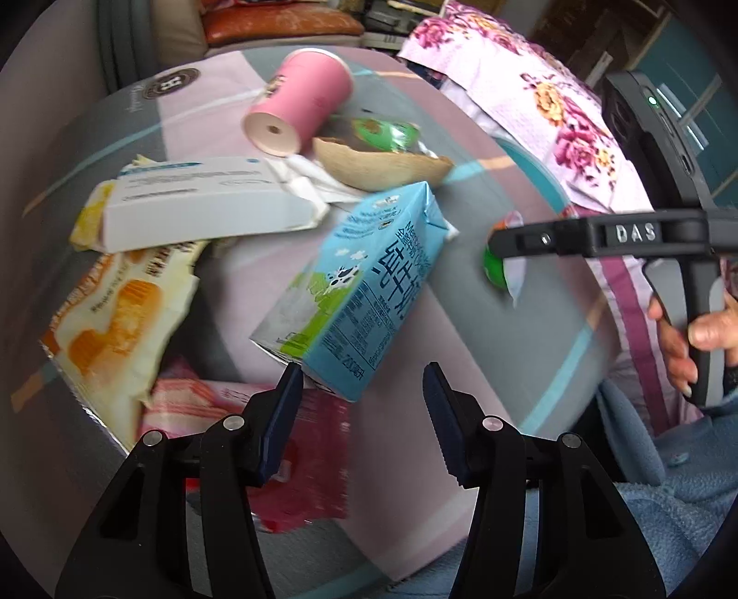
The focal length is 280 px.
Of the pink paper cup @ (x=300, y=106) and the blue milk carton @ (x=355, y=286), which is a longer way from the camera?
pink paper cup
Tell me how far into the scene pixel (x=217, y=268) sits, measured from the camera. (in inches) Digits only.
6.3
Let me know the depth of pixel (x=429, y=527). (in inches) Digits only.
5.1
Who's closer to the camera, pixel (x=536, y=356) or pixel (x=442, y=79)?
pixel (x=536, y=356)
